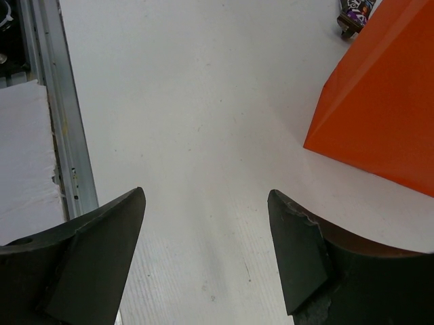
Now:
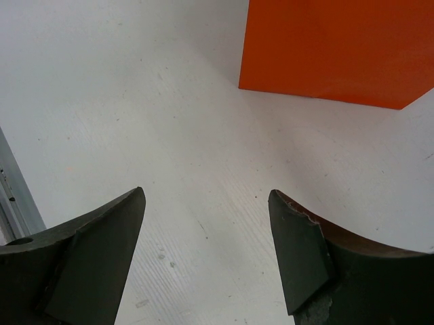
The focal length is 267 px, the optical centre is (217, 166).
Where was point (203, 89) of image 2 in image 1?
[271, 140]
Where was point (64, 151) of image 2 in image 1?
[136, 166]
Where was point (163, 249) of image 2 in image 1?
[206, 281]
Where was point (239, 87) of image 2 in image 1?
[304, 146]
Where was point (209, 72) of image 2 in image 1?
[280, 127]
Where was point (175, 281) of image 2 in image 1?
[213, 315]
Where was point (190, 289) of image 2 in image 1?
out of view
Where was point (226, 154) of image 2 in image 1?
hidden
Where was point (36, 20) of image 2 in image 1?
[136, 45]
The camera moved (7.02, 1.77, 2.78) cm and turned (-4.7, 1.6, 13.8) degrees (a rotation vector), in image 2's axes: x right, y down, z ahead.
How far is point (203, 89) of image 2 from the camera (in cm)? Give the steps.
Match in image 1: (271, 140)
Lens distortion: small
With the camera's turn undone = (271, 140) rotated by (4.7, -1.6, -13.8) degrees = (254, 107)
Parallax in x = 254 - 203 = 51 px
Pixels from centre = 254 - 217 = 37 px
Depth = (focal length * move right - pixels from centre * move ahead) / parallax = (267 * 7.02 - 37 * 2.78) / 51 = (1874.34 - 102.86) / 51 = 1771.48 / 51 = 34.7 cm
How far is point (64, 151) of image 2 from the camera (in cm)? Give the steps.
Match in image 1: (136, 166)
Lens distortion: small
With the camera's turn undone = (136, 166) rotated by (4.7, -1.6, -13.8) degrees = (128, 165)
Parallax in x = 128 - 64 = 64 px
Pixels from centre = 128 - 217 = -89 px
Depth = (focal length * move right - pixels from centre * move ahead) / parallax = (267 * 7.02 - (-89) * 2.78) / 64 = (1874.34 - (-247.42)) / 64 = 2121.76 / 64 = 33.2 cm
